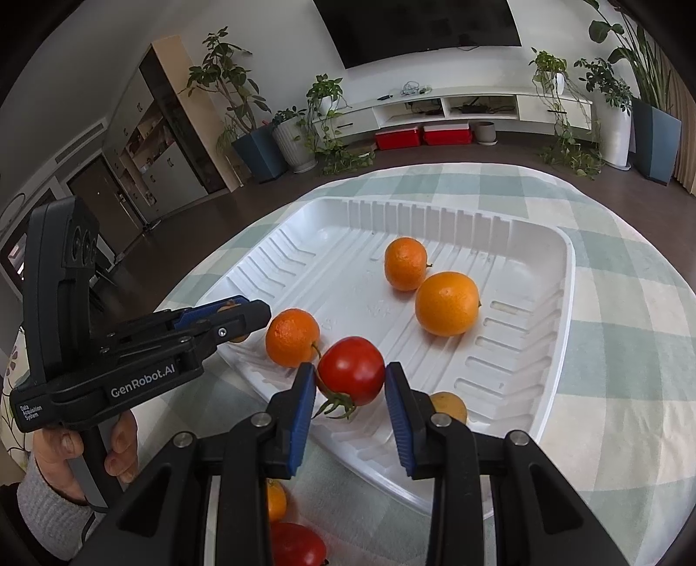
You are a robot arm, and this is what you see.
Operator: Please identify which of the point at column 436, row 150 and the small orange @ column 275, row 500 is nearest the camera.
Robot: small orange @ column 275, row 500
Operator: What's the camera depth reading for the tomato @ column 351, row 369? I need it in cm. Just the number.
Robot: 10.7
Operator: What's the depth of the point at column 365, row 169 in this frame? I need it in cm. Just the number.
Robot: 173.8
